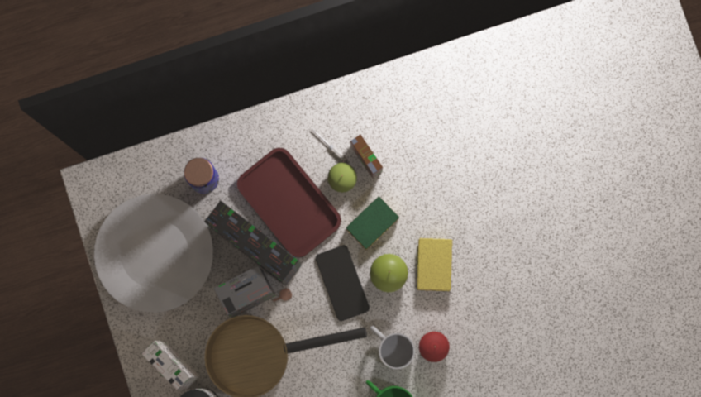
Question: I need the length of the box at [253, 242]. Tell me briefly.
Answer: Maybe 0.21 m.

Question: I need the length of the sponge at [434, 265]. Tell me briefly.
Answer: Maybe 0.11 m.

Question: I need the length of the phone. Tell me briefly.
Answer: Maybe 0.15 m.

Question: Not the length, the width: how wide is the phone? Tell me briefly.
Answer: 0.07 m wide.

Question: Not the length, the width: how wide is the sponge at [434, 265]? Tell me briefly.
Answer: Just about 0.07 m.

